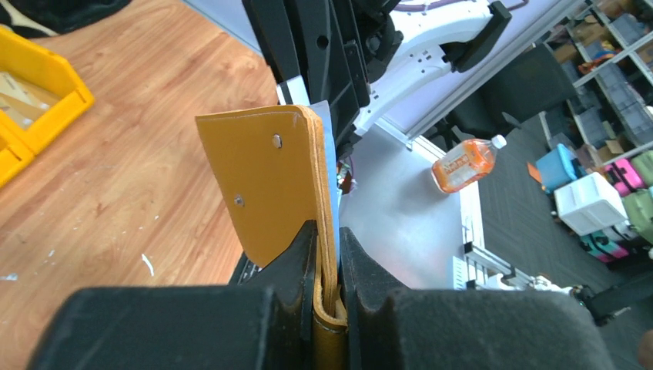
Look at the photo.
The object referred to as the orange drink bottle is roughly 19.9 cm long.
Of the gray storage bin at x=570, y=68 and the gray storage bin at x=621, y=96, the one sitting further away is the gray storage bin at x=570, y=68.
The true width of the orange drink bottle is 10.3 cm.
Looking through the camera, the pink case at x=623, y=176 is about 343.2 cm away.
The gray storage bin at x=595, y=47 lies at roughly 467.0 cm from the camera.
